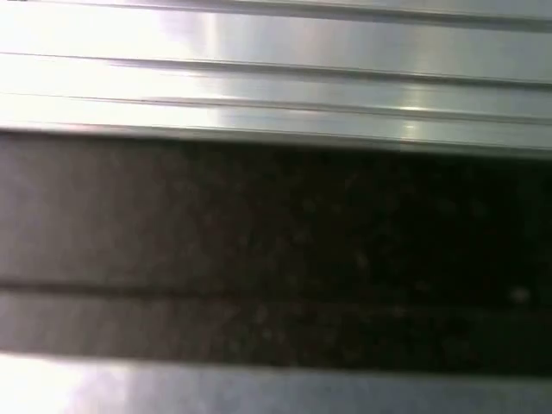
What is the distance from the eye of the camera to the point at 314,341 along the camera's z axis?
16.0 cm

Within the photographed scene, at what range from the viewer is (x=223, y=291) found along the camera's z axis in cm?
16.1

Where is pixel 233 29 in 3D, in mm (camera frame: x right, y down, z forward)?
(-24, -104, 194)

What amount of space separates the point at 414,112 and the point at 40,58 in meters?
0.215

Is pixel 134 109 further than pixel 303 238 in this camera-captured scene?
Yes

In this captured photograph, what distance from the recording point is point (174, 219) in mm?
166

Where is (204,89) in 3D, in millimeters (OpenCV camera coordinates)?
(-40, -69, 192)

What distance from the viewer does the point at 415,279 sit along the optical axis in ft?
0.535

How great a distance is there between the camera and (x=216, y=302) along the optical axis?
0.161 m

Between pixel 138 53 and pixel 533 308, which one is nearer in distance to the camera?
pixel 533 308

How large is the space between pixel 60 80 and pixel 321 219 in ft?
0.548

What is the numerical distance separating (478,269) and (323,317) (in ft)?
0.260

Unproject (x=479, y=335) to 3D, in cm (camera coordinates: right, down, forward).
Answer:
(9.8, 6.0, 16.2)

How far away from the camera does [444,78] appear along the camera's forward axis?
7.56 inches

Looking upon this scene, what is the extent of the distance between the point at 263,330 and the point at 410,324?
70 millimetres

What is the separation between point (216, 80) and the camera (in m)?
0.192

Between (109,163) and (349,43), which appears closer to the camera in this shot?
(109,163)

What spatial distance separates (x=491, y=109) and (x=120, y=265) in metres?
0.216

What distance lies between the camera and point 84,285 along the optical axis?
161 millimetres

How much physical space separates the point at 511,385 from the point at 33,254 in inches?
9.35

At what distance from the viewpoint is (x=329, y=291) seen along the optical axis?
0.161 metres
